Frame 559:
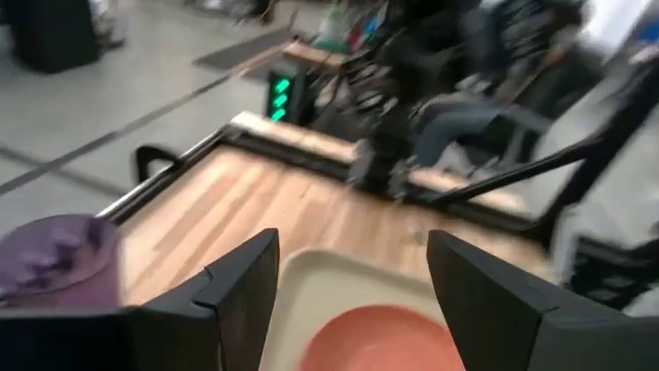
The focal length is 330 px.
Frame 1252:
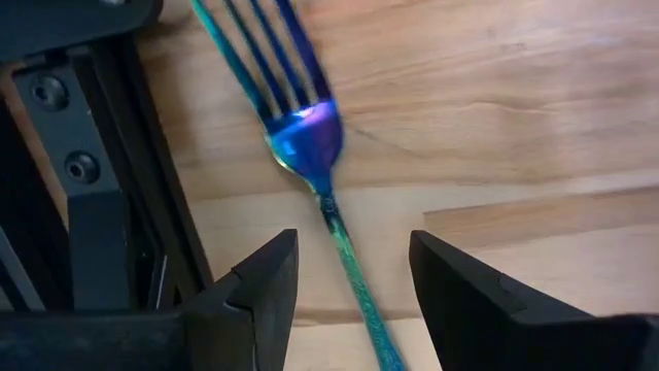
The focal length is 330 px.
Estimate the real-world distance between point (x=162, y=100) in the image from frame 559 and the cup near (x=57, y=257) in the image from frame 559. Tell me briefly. It's about 293 cm.
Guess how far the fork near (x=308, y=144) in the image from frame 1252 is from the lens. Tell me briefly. Approximately 11 cm.
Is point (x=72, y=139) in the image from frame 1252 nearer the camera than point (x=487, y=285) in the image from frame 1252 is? No.
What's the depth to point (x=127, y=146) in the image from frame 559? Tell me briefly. Looks like 221 cm.
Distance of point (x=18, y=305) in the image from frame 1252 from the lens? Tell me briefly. It's 11 cm away.
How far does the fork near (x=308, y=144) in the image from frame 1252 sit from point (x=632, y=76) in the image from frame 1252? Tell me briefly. Roughly 10 cm in a straight line.
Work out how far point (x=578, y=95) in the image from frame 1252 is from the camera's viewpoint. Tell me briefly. The depth is 10 cm.
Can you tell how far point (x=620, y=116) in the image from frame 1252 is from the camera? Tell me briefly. About 10 cm from the camera.
